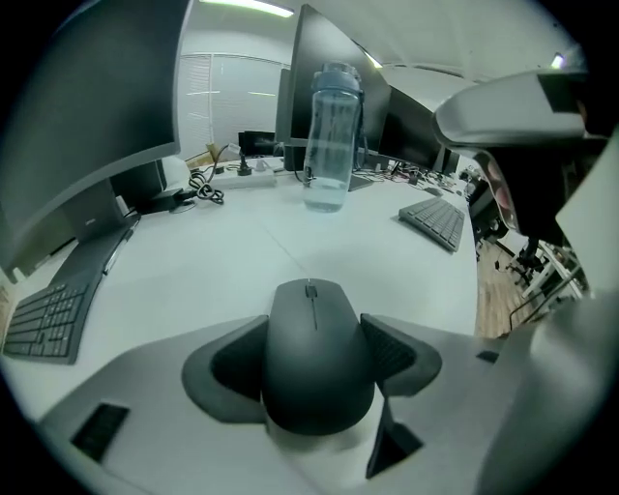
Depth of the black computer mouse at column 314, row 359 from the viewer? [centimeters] About 7.7cm.
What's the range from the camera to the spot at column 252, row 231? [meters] About 0.204m.
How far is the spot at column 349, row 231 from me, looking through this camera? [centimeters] About 22.7cm.
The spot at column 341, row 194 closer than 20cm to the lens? No.
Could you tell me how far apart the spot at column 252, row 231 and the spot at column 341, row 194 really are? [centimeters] About 17.1cm.
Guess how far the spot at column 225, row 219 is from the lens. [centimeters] About 22.5cm.
